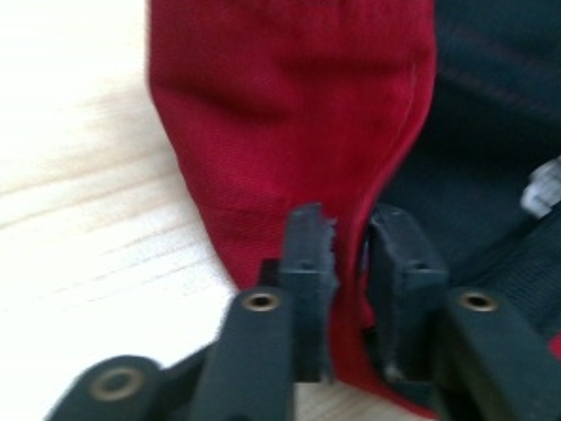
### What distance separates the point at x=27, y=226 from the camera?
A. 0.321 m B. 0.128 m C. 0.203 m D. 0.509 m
B

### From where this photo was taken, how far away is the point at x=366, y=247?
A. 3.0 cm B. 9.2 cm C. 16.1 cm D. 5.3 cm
B

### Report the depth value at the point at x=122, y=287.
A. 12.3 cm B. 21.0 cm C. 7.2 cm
A

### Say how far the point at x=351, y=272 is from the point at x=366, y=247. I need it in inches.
0.3 in

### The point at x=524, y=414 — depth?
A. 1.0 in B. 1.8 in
B

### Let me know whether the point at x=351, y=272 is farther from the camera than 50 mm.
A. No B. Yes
B

